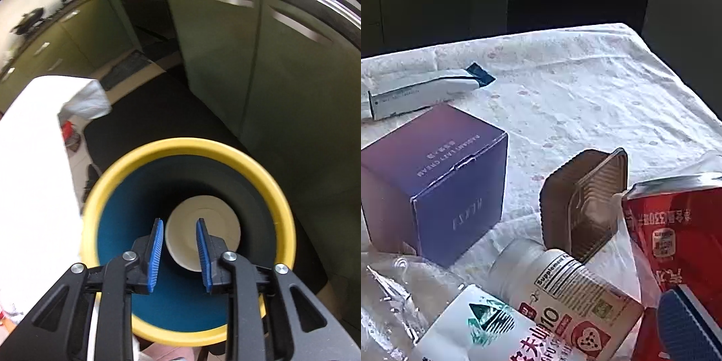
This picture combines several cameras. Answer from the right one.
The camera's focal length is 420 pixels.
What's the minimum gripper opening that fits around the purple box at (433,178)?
Approx. 0.098 m.
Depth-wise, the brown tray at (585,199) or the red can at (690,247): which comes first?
The red can.
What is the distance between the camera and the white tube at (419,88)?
Approx. 0.374 m.
